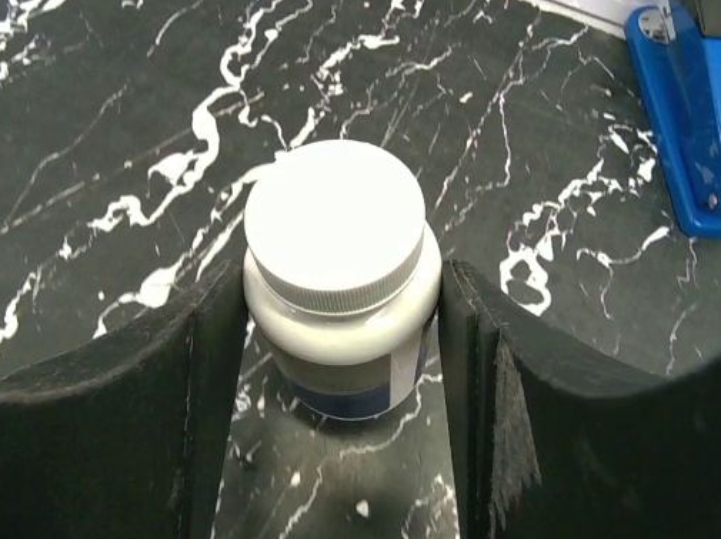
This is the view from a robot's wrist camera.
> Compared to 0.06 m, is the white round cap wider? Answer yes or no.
no
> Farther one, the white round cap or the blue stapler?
blue stapler
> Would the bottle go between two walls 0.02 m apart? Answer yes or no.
no
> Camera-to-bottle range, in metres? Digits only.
0.112
